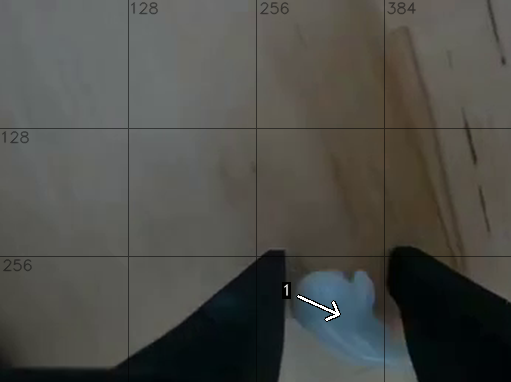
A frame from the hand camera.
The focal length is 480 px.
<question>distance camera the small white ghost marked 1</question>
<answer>0.09m</answer>
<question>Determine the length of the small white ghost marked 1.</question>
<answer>0.03m</answer>
